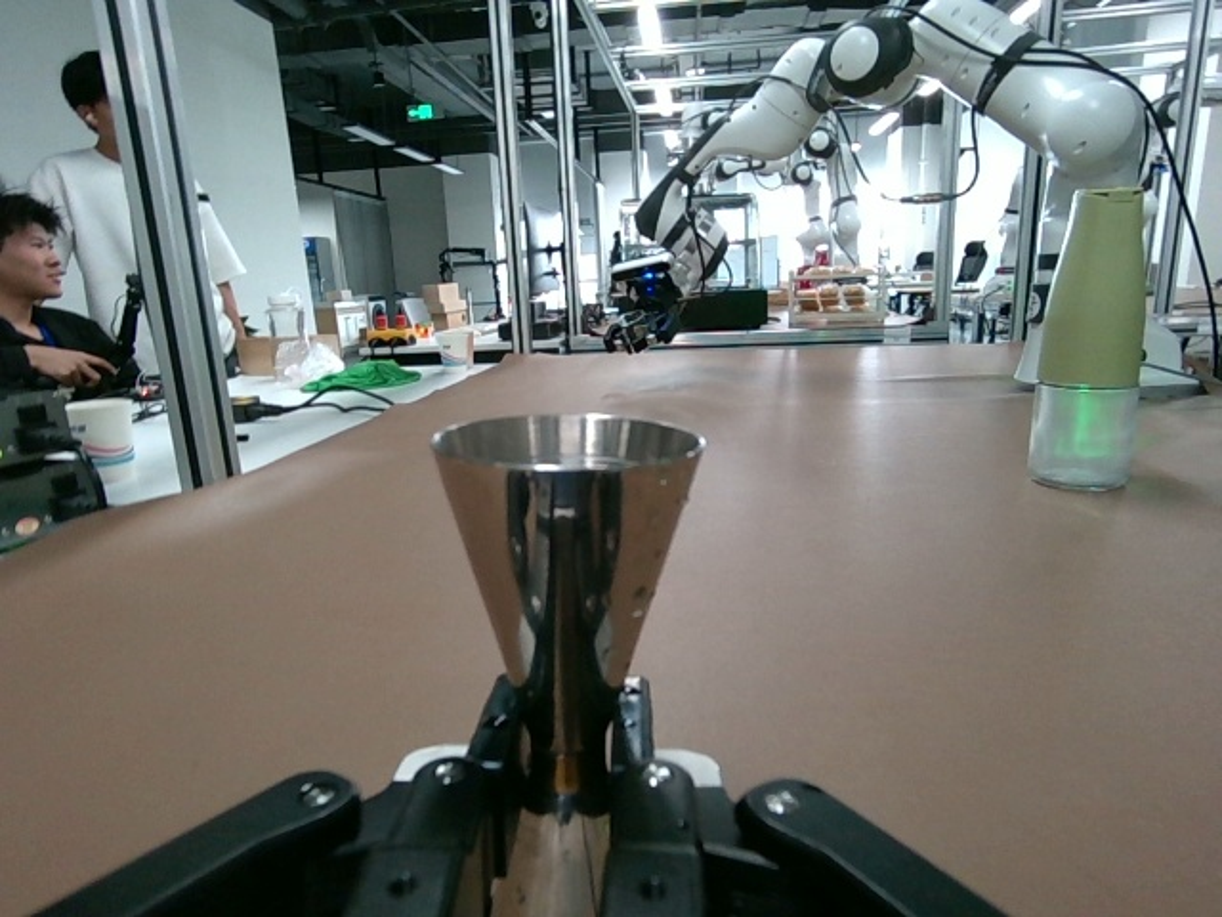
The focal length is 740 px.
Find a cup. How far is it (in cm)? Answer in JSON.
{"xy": [100, 421], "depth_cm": 80.2}
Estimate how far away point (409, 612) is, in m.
0.426
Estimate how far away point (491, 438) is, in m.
0.135
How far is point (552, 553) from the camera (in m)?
0.109
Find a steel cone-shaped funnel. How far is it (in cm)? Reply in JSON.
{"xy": [566, 505], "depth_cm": 10.6}
